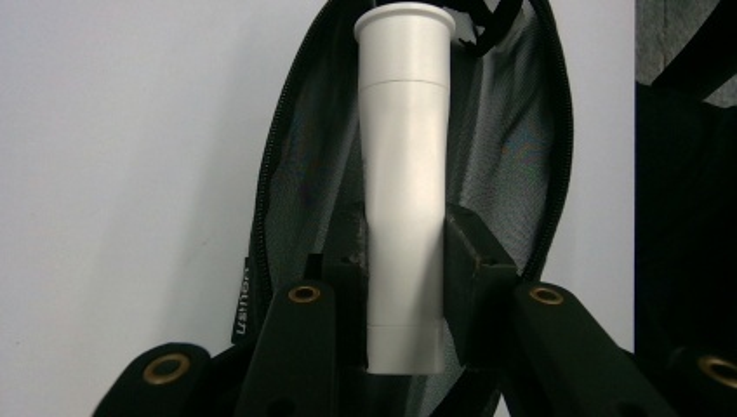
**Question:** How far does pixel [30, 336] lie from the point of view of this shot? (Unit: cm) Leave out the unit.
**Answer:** 16.7

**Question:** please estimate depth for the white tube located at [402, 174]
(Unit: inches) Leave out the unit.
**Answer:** 3.8

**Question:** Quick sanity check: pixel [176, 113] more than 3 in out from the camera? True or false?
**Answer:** True.

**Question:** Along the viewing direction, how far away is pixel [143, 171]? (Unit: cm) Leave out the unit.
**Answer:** 18.3

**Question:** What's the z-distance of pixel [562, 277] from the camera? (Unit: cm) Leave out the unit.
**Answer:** 17.5

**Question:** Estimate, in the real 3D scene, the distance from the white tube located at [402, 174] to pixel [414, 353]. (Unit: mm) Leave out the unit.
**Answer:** 45

